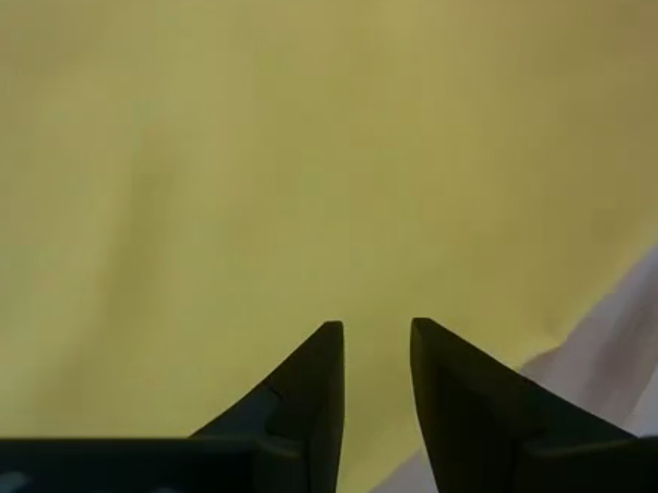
farther item, pixel (649, 229) vs pixel (333, 425): pixel (649, 229)
estimated 3D distance, pixel (649, 229) to pixel (333, 425): 20.5 centimeters
camera-to-pixel (268, 167) distance: 15.6 centimeters
